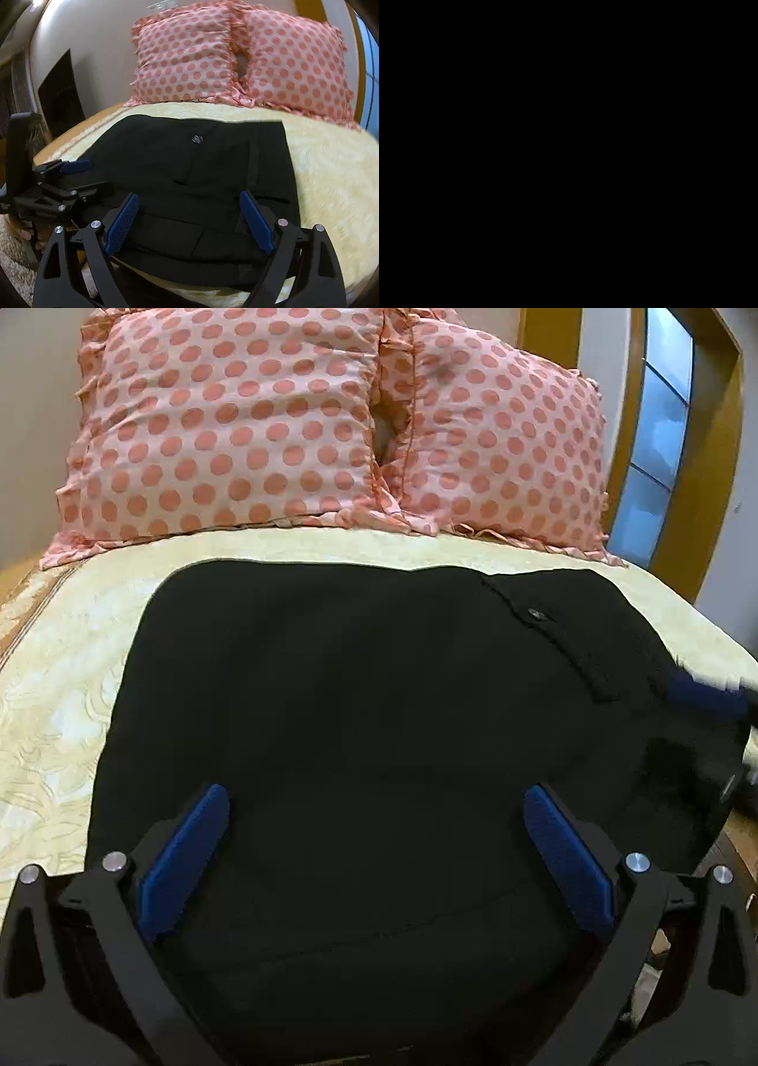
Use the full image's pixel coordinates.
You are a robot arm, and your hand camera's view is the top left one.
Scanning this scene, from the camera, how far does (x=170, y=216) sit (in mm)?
120

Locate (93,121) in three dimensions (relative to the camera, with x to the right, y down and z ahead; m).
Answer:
(-0.423, -0.153, 0.540)

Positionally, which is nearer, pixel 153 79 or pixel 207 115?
pixel 207 115

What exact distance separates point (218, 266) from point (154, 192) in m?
0.097

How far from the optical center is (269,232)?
63mm

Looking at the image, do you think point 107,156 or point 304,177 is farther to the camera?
point 107,156

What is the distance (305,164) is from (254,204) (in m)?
0.166

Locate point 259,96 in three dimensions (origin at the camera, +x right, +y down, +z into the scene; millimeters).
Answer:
(219, -184, 399)

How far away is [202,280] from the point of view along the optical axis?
7.0 centimetres

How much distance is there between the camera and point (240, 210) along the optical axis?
0.380 feet

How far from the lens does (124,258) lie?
87 millimetres

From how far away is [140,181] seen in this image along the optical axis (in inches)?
6.45

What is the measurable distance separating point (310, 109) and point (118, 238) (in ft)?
1.682

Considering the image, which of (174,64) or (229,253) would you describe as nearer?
(229,253)

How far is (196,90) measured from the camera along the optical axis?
47.0 cm

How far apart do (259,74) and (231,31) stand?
20.5cm

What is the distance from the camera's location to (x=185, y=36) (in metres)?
0.413

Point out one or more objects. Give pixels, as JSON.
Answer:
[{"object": "shaggy rug", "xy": [12, 255]}]
